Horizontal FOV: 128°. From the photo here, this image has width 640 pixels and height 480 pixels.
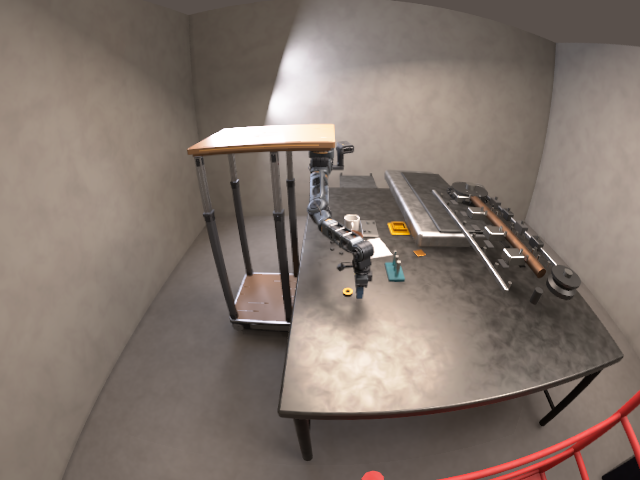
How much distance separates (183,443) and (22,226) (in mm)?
1512

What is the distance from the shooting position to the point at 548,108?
265.9 centimetres

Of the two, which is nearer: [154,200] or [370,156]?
[154,200]

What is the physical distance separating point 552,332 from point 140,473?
2265 millimetres

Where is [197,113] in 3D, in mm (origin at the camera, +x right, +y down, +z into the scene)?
(-1462, -1509, 2984)

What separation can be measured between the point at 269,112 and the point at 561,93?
3689 millimetres

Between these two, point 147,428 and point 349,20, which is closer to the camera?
point 147,428

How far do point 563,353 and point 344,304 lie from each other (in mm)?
1025

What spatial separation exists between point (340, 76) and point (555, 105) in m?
2.83

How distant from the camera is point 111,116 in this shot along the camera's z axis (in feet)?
5.24

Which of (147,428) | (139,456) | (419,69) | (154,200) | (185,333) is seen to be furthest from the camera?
(419,69)

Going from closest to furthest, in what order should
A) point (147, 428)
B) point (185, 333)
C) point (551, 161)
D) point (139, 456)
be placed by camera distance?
point (139, 456) < point (147, 428) < point (185, 333) < point (551, 161)

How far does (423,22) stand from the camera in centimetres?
235.2

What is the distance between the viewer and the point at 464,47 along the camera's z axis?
8.028 feet

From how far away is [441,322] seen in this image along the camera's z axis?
1.09 meters

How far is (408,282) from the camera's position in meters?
1.32

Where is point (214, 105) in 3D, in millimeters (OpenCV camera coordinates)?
(-1229, -1567, 2939)

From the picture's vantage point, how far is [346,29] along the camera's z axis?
8.101ft

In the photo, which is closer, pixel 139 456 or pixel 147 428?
pixel 139 456

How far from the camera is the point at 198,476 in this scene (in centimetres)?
108.2

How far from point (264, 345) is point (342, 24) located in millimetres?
3145

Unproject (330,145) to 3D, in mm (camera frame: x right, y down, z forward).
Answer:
(49, -443, 1296)

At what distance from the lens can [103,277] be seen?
1641 millimetres
